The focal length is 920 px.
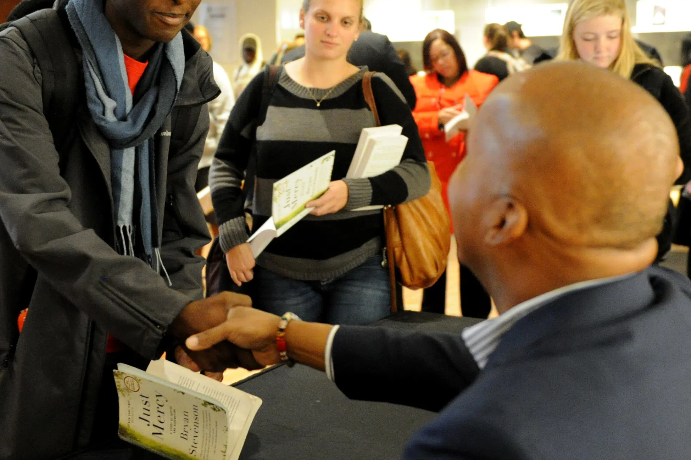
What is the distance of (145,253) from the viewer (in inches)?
73.2

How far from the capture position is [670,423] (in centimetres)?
93

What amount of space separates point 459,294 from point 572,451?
4.60m

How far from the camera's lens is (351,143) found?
294 cm

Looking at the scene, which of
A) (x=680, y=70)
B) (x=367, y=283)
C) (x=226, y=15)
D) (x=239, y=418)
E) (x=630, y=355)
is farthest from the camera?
(x=226, y=15)

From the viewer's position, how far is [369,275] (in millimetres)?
2945

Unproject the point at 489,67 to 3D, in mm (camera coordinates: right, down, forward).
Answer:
(1011, -1141, 6432)

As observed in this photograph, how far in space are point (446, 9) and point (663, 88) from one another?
1088cm

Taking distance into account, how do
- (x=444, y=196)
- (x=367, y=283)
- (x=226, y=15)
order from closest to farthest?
(x=367, y=283)
(x=444, y=196)
(x=226, y=15)

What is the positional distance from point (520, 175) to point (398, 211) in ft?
6.46

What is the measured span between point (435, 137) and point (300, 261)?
2928 mm

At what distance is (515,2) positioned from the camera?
43.0 feet

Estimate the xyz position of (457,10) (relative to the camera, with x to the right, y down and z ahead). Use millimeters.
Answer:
(1663, -3264, 13632)

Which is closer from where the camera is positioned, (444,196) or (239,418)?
(239,418)

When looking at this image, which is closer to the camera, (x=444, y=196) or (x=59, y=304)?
(x=59, y=304)

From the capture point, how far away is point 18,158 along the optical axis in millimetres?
1581

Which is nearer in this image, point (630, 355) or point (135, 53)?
point (630, 355)

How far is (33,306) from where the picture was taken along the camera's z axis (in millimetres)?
1659

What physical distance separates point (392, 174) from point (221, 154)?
606 mm

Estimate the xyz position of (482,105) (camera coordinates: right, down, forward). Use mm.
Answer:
(152, -138, 1019)

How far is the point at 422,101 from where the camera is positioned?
5944mm

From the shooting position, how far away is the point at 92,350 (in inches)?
66.9

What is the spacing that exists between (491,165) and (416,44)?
13.3 meters
